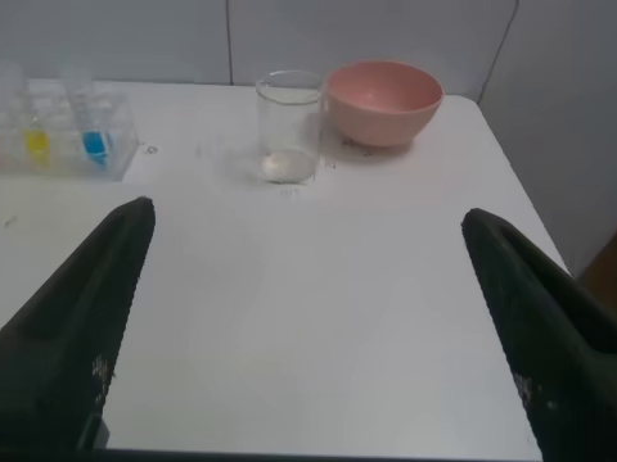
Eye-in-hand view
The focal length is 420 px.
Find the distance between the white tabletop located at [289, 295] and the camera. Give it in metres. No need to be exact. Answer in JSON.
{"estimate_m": 0.39}
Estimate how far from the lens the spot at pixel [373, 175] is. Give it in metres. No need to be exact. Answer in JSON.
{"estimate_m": 0.52}
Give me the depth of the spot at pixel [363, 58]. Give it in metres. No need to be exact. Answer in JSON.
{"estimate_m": 0.65}
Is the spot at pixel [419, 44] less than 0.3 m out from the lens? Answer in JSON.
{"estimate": false}
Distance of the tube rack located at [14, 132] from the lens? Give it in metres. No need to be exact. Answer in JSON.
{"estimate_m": 0.48}
